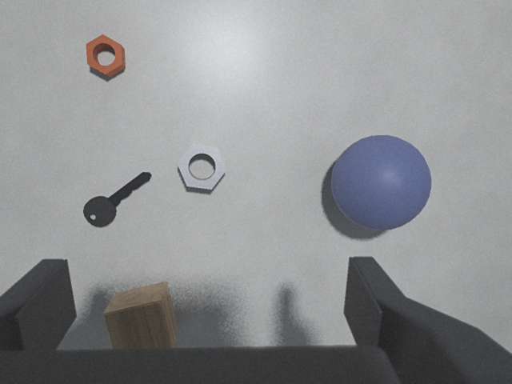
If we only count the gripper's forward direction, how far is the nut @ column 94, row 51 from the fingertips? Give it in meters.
The nut @ column 94, row 51: 0.126 m.
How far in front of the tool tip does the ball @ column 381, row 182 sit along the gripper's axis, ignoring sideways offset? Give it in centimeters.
About 7.7 cm along the axis.
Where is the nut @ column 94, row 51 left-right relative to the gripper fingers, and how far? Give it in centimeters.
7.3 cm left, more or less.
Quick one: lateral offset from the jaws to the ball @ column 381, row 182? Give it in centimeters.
8.4 cm right, roughly.
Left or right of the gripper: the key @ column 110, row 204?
left
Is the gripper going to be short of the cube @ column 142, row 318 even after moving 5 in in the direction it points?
no
